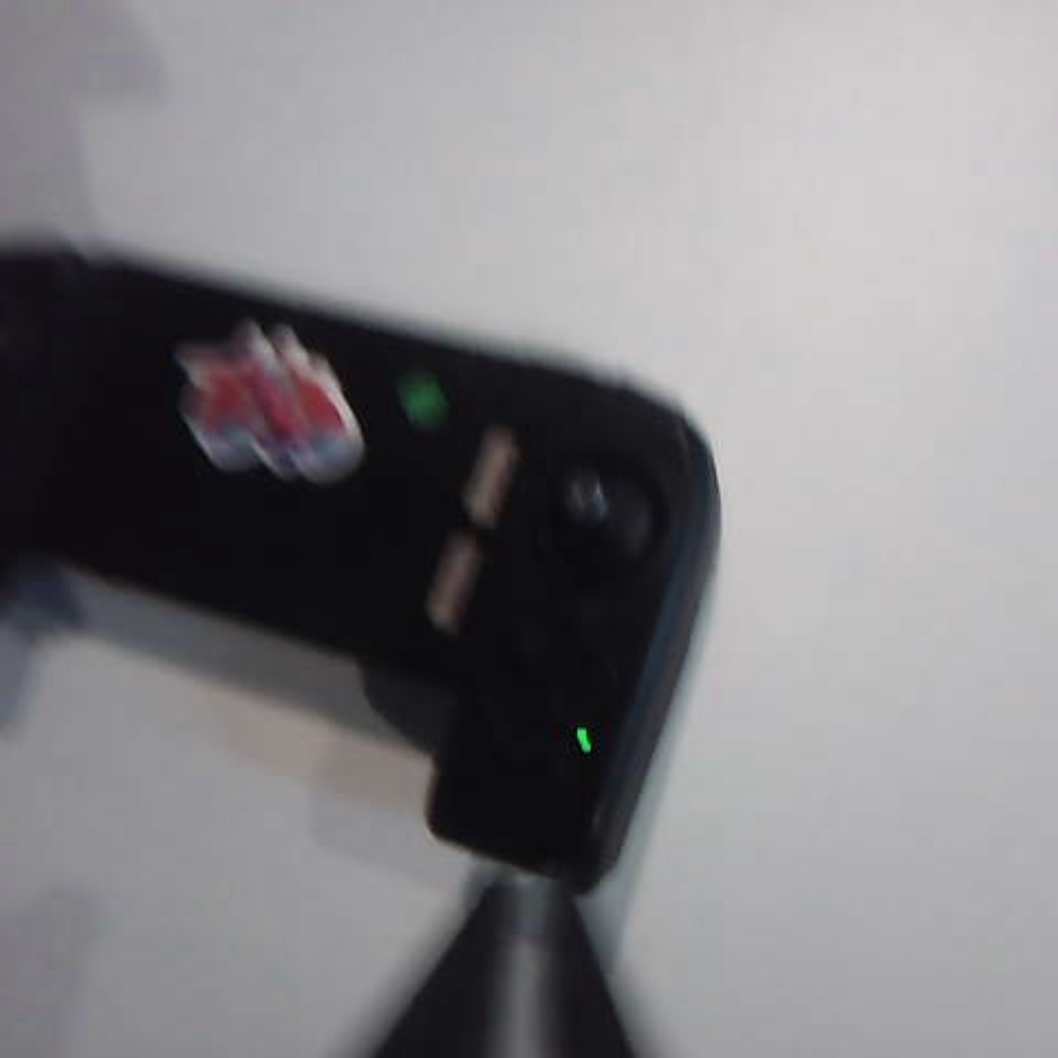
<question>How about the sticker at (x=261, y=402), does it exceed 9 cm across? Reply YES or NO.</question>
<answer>NO</answer>
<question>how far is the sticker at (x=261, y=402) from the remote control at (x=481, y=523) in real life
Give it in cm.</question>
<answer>6.2 cm</answer>
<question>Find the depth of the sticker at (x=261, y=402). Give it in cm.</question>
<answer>22.9 cm</answer>
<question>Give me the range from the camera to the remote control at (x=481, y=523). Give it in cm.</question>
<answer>21.2 cm</answer>
